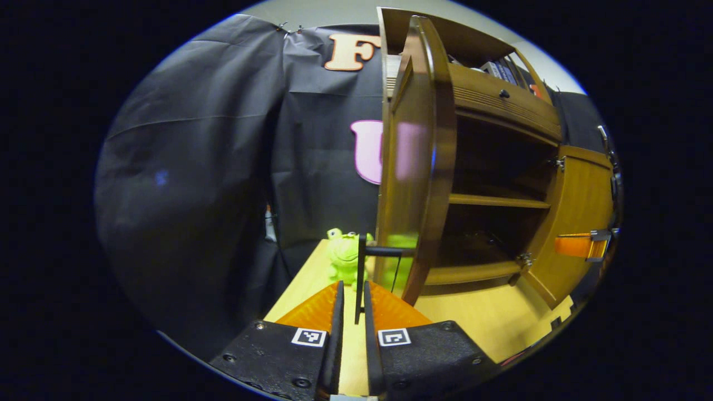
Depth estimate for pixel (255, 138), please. The camera is 0.422 m from pixel (255, 138).
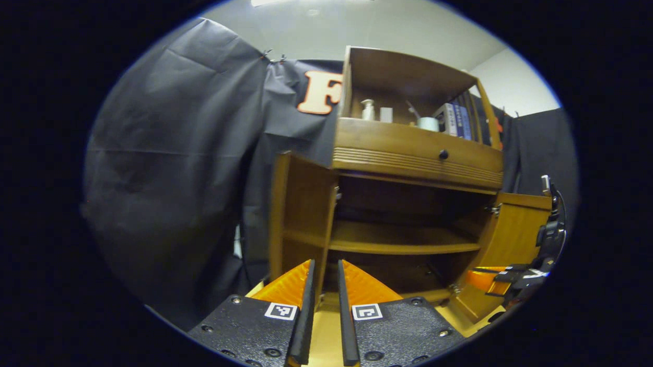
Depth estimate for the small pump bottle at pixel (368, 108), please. The camera is 0.600 m from the small pump bottle at pixel (368, 108).
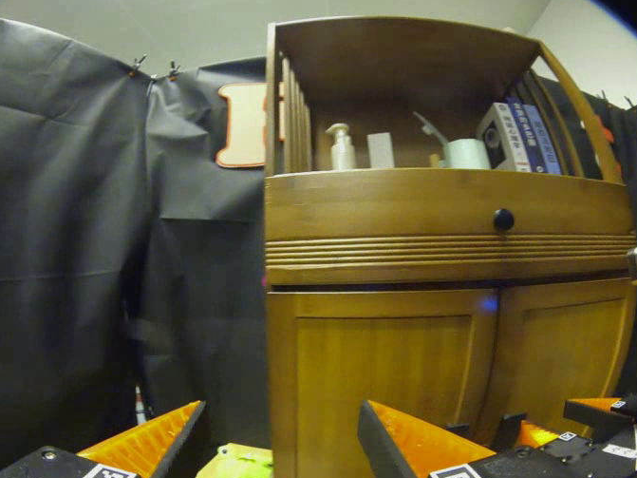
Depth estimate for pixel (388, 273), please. The camera is 0.313 m from pixel (388, 273).
